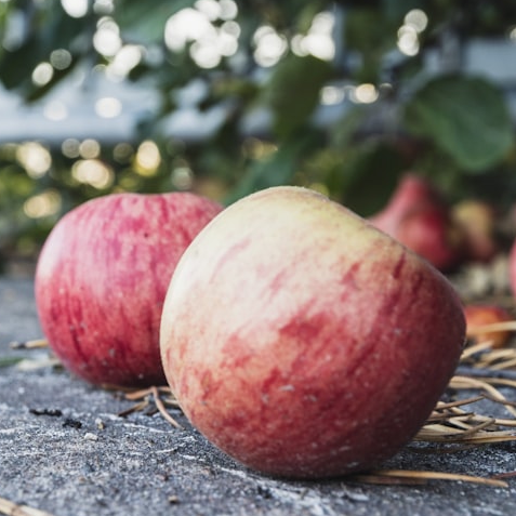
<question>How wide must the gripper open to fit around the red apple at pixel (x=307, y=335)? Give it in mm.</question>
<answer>72 millimetres</answer>
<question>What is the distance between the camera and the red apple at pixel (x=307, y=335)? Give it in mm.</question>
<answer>322 millimetres</answer>
